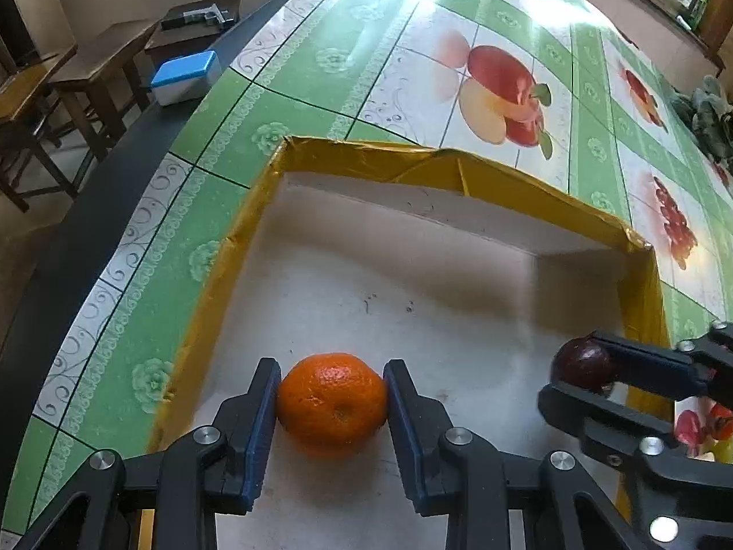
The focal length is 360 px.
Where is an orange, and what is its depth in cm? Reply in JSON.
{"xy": [329, 399], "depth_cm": 10.0}
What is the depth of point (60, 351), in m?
0.117
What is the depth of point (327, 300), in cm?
14.3
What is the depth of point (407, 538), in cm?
11.1
